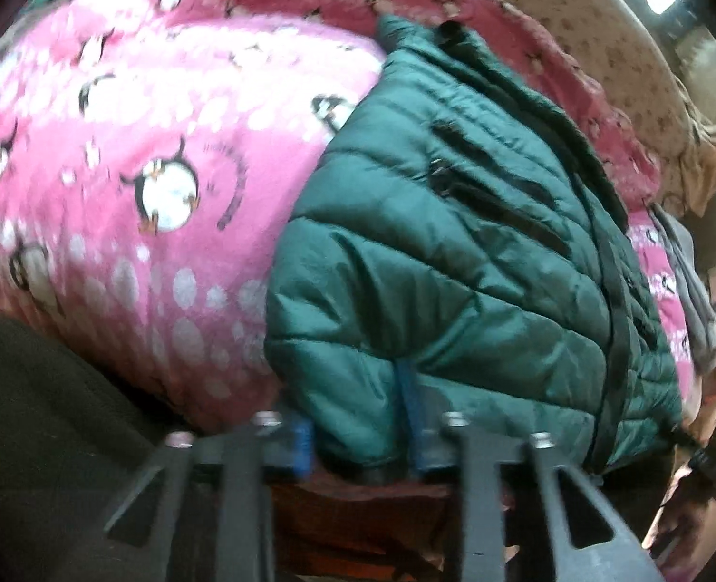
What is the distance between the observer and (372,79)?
0.192 m

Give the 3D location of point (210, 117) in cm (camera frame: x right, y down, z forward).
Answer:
(-8.4, -9.9, 13.1)

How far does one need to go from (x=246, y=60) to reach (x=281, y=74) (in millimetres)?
41

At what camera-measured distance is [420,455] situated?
0.066 m

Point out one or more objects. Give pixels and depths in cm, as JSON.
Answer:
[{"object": "jacket", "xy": [458, 250], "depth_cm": 12.5}]

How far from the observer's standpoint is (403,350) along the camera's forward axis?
11.2 centimetres

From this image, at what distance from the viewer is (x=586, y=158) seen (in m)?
0.263

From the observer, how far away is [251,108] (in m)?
0.138

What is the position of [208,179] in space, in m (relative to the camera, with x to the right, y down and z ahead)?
(-0.071, -0.053, 0.120)

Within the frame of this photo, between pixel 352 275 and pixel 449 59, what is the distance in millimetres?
278

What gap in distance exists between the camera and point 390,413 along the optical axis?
9.8 centimetres

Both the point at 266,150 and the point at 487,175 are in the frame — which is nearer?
the point at 266,150

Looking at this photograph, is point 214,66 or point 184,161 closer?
point 184,161

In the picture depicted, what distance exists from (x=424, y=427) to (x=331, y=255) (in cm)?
6.6

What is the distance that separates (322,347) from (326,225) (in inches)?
1.82

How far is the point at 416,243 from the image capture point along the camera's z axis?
0.118 meters

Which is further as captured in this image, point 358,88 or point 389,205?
point 358,88

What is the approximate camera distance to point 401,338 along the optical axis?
11.1 cm
